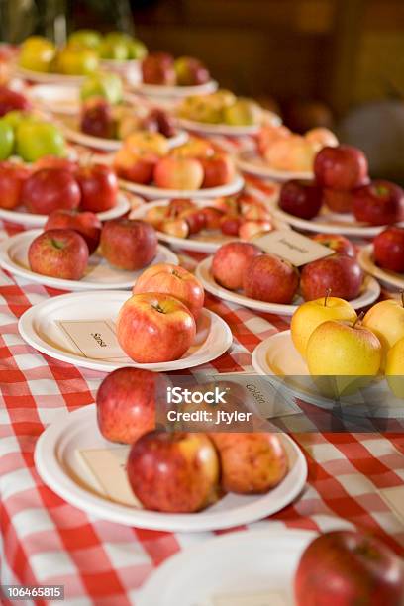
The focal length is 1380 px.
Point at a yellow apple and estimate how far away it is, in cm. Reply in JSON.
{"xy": [343, 356], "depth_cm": 132.3}
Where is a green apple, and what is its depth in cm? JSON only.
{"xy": [39, 141], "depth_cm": 205.5}
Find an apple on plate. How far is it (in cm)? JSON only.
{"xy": [174, 471], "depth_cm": 111.0}
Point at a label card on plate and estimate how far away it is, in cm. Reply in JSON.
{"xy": [292, 247], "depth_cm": 165.2}
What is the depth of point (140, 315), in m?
1.380
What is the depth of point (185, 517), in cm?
112.0
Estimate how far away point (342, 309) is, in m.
1.412
